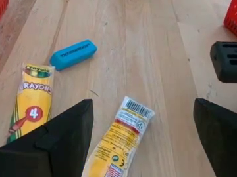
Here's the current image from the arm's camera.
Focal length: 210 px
- forward fingertip travel left to the yellow crayon packet at pixel (34, 99): 78 millimeters
- required lateral move for the yellow crayon packet at pixel (34, 99): Left
